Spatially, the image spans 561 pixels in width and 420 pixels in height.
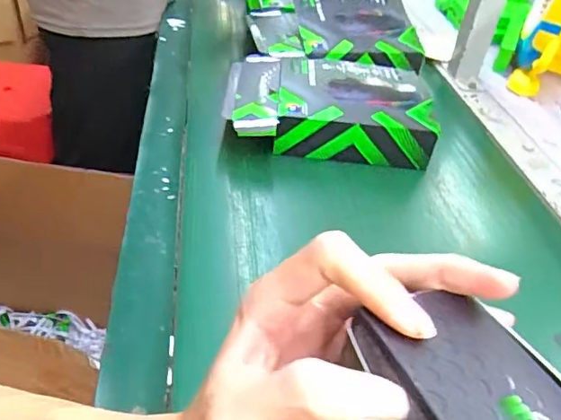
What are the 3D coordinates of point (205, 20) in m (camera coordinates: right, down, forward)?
(-0.146, -0.368, 0.960)

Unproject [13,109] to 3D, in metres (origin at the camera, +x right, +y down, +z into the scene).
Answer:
(-0.619, -0.234, 1.116)

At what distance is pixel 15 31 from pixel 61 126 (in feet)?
3.019

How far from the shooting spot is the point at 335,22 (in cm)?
75.9

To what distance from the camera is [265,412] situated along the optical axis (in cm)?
15.8

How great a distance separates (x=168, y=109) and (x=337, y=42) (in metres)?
0.266

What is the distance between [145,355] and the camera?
14.68 inches

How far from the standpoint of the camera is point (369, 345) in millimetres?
174

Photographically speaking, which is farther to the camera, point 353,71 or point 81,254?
point 81,254

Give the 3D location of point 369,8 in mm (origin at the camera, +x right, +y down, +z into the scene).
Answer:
(136, -312, 784)

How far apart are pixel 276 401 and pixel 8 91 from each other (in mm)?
1271

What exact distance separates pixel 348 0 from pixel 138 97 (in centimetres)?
46.5

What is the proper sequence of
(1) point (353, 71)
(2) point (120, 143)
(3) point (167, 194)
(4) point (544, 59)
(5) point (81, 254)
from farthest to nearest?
1. (2) point (120, 143)
2. (5) point (81, 254)
3. (4) point (544, 59)
4. (1) point (353, 71)
5. (3) point (167, 194)

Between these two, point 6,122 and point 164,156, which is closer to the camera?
point 164,156

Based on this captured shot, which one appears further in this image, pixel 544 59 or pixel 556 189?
pixel 544 59

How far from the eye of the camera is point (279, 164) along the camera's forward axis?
592mm

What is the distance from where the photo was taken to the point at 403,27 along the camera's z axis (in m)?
0.774

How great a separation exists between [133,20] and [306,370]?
0.813 m

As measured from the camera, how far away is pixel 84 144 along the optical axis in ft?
3.690

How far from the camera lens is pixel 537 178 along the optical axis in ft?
1.998

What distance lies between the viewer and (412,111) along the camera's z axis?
58.5 cm

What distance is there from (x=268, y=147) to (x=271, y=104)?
5.3 centimetres

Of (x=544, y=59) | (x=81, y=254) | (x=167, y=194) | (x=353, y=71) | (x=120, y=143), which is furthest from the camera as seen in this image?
(x=120, y=143)
